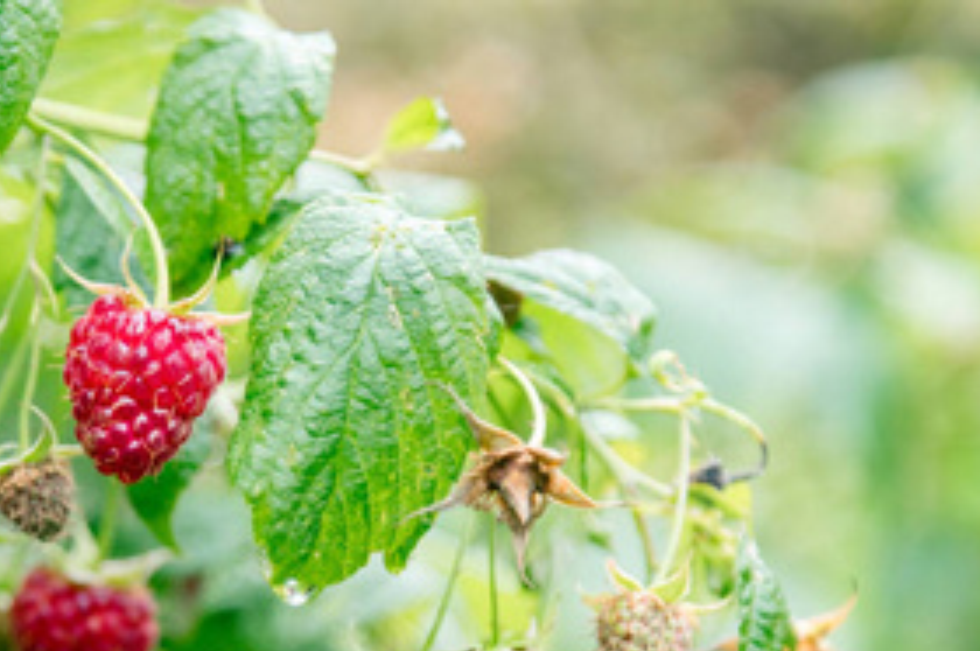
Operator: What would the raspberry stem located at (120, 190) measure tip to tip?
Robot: roughly 3.0 centimetres
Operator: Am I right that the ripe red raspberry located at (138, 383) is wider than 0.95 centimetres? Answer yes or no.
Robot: yes
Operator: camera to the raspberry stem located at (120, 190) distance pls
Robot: roughly 34.0 centimetres
